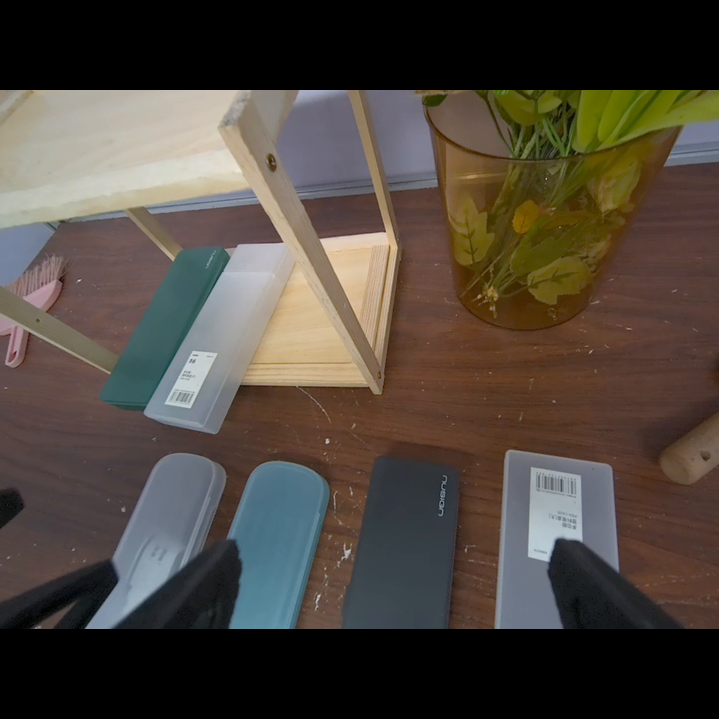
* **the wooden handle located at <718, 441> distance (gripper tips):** 260mm
